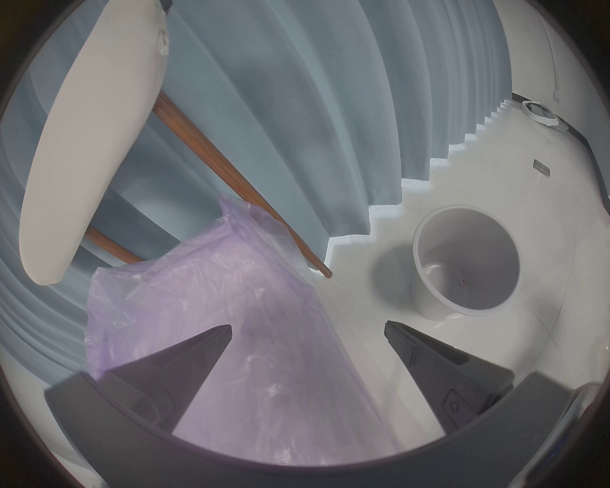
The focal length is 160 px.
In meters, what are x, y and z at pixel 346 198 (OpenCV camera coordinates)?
(0.112, -0.126, 0.435)

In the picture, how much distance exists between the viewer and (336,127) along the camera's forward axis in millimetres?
279

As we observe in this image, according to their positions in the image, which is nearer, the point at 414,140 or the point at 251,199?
the point at 251,199

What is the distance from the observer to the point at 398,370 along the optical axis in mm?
331

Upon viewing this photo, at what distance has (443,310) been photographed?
0.775 ft

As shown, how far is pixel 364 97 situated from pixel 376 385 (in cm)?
71.9

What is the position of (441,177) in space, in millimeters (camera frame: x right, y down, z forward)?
(593, -292, 557)

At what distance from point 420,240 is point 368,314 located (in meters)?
0.277

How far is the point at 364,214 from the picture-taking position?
0.482 meters

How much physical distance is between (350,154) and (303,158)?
10.7 centimetres

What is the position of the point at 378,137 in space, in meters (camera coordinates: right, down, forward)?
(0.193, -0.282, 0.367)

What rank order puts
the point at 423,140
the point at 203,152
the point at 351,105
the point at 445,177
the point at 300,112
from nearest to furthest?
the point at 203,152 → the point at 300,112 → the point at 351,105 → the point at 423,140 → the point at 445,177

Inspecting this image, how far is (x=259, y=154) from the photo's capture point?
0.279 metres

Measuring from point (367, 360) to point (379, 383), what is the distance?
2.87 inches

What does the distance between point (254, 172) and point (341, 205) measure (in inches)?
10.84

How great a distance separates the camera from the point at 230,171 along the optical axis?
222 millimetres

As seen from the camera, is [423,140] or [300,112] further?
[423,140]

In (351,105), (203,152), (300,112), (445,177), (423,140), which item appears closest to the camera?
(203,152)

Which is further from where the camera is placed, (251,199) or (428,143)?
(428,143)

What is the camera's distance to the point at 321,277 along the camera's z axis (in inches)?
23.26

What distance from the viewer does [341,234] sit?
597 millimetres

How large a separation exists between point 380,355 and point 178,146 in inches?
28.00

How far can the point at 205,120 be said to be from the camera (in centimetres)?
17.9
